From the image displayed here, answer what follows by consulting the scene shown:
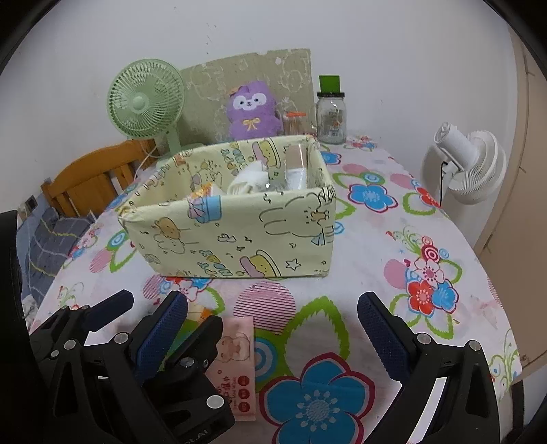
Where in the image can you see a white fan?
(468,164)

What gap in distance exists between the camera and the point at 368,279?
190 millimetres

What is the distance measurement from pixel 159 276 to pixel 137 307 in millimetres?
49

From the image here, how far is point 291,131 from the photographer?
0.533m

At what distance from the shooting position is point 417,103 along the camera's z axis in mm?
481

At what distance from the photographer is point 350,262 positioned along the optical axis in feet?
0.688

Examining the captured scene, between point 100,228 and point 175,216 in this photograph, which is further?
point 100,228

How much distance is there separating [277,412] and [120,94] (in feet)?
2.037

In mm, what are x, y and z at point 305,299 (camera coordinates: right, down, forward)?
(31, 60, 185)

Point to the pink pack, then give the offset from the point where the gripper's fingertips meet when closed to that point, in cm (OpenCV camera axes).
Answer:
[236, 362], offset (-2.8, 6.1, 0.8)

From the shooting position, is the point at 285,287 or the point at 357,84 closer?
the point at 285,287

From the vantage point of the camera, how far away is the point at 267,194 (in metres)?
0.142

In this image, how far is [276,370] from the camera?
0.138 meters

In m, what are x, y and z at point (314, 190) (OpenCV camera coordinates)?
(0.029, -0.030, 0.140)

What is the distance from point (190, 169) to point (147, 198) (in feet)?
0.328

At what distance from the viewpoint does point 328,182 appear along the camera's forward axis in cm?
14.5

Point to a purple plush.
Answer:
[251,109]

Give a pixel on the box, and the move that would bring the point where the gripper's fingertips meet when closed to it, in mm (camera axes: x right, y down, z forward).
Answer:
(232, 236), offset (-32, -35, 37)

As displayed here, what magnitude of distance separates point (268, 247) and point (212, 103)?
1.930 ft

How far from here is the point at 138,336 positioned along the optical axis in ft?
0.213

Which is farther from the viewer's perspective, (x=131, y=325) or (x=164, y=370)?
(x=131, y=325)
